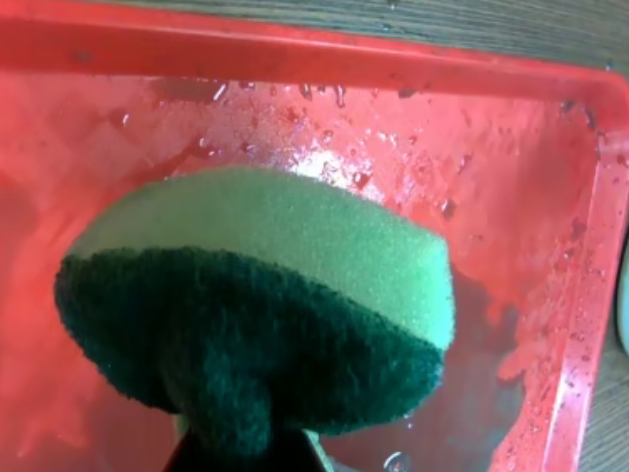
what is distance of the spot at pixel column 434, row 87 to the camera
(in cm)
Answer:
Depth: 22.3 centimeters.
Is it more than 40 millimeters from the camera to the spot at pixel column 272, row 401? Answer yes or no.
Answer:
yes
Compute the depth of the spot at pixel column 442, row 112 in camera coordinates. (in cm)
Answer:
The spot at pixel column 442, row 112 sits about 23.2 centimeters away.
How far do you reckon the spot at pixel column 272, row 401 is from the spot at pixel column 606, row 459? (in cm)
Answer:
roughly 46.4 centimeters
